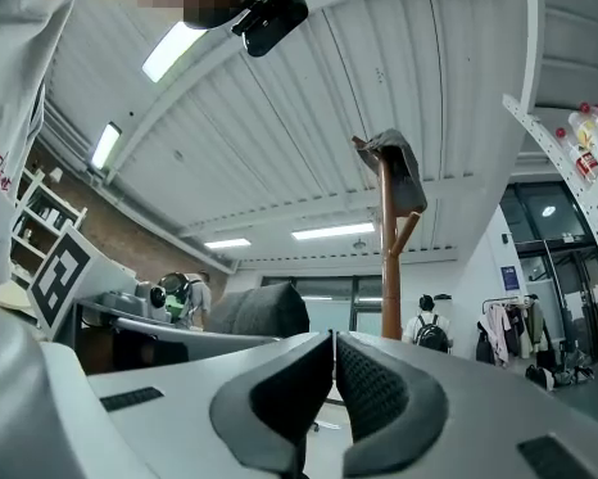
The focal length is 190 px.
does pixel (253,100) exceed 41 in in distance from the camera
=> yes
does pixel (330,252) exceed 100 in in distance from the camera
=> yes
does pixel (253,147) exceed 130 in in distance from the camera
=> no
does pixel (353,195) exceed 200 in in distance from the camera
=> no
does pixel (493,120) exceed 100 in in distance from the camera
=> no
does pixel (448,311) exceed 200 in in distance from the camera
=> no
